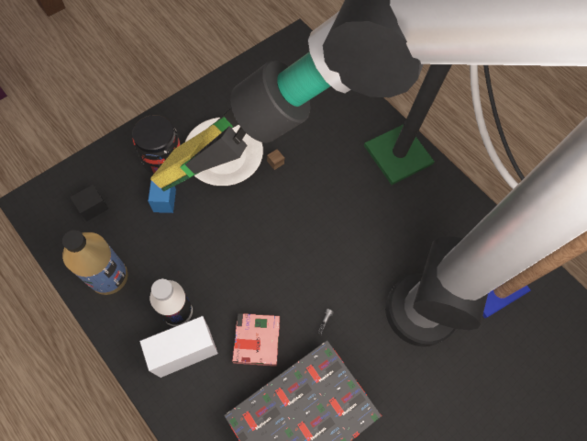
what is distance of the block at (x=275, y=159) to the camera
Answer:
97.6 cm
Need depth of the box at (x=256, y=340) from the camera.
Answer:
83.6 cm
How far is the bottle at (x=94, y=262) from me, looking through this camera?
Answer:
75.9 cm
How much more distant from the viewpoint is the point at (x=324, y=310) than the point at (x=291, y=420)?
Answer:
14.1 cm
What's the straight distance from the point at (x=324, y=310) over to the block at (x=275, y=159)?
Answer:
30.5 cm
